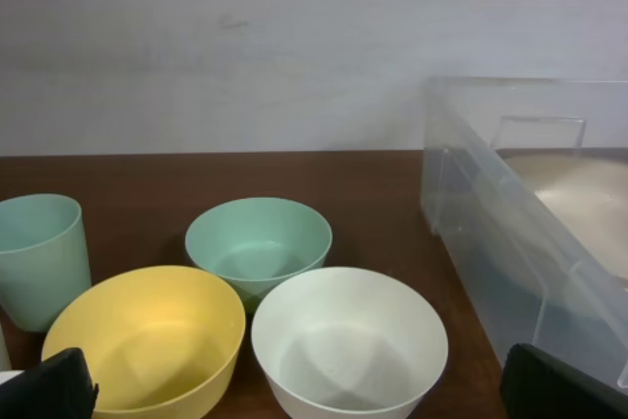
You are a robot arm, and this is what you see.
Prompt: Side offset from my fingertips to the container at (349, 341) in cm?
Response: right: 3.5

Prompt: you're the gripper. is the mint-green bowl at (261, 238) less than 10 centimeters from your fingertips? Return a boolean.
Response: false

Prompt: What's the spacing between the jaw tips and the yellow bowl at (155, 322) in cm? Number only.
Response: 25.5

Prompt: Compute the depth of the container at (349, 341) in camera coordinates. Measure in cm. Number only.
Response: 31.5

